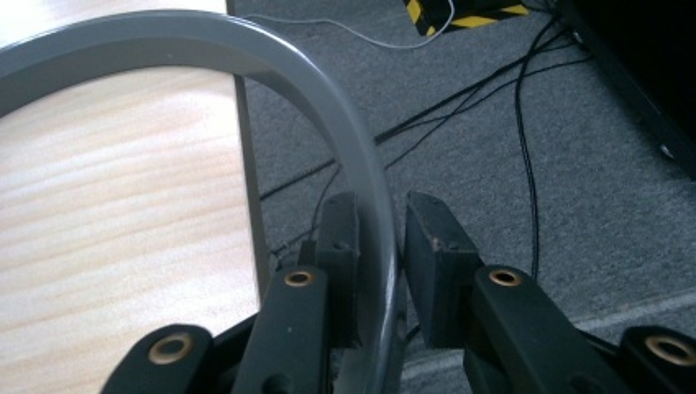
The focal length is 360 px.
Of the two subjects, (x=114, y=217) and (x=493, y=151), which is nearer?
(x=114, y=217)

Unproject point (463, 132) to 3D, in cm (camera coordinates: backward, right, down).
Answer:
(-92.3, 30.0, -16.8)

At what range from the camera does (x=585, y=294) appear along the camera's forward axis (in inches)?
27.99

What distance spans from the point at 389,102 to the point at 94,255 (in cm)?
93.2

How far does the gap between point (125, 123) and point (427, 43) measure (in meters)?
1.082

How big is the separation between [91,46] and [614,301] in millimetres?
883

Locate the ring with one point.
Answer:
(248, 50)

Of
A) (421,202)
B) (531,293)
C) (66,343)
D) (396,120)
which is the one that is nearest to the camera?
(531,293)

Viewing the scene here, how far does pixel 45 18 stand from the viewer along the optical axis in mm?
225

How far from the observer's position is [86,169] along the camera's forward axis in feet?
0.520

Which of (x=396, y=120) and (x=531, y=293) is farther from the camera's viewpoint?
(x=396, y=120)

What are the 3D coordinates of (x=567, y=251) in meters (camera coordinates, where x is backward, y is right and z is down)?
(-0.752, 0.466, 0.117)

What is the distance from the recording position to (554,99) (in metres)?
0.941

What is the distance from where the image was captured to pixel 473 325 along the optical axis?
6.9cm

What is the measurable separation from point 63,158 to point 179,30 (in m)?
0.080

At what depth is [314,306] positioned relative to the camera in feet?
0.200

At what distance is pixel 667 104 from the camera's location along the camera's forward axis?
0.763m

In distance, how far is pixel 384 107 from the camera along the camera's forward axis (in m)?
0.991
